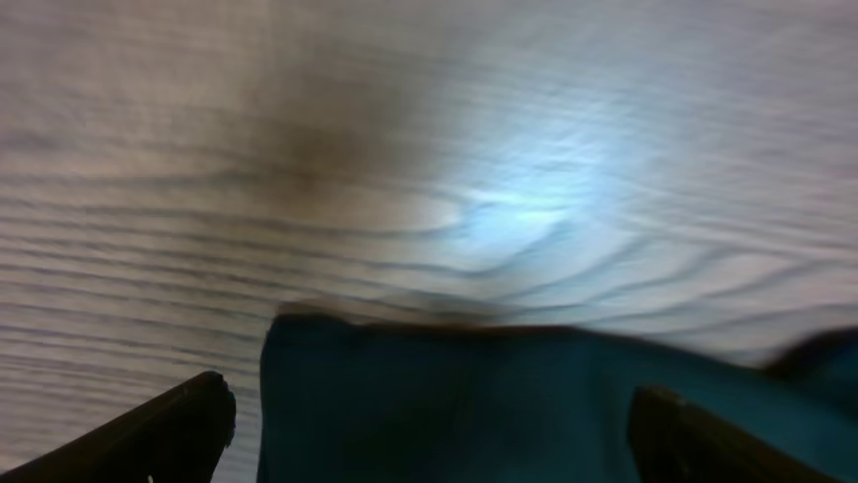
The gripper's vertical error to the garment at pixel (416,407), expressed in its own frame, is 2.2 in down.
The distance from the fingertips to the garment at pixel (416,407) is 3.0 in.
